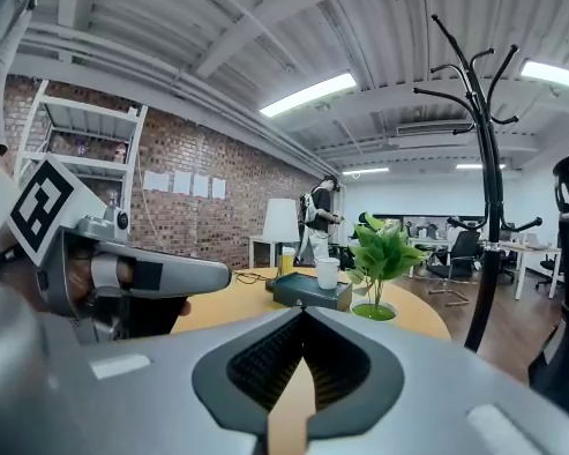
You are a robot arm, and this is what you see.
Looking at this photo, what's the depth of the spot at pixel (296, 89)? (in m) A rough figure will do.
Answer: Roughly 2.1 metres.
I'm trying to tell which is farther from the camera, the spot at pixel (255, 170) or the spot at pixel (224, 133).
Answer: The spot at pixel (255, 170).
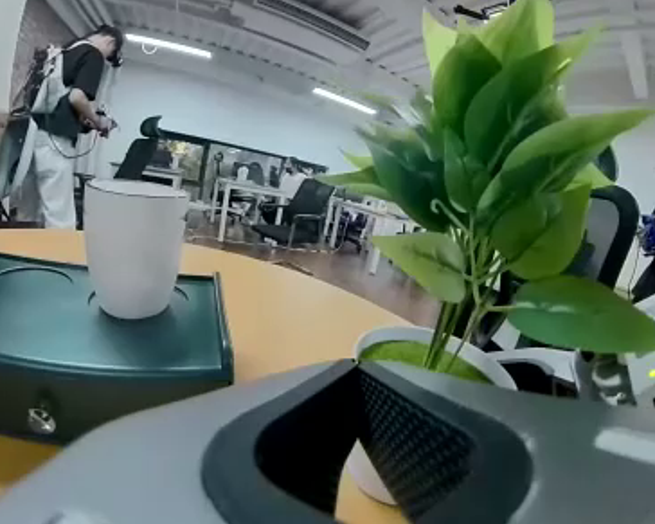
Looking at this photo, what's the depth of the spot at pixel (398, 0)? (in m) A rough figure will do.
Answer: Roughly 1.6 metres.
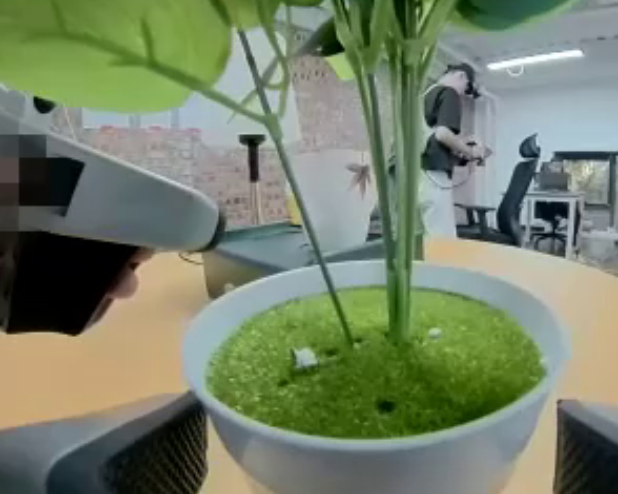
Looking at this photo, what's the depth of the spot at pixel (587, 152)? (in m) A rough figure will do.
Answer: Roughly 3.3 metres.
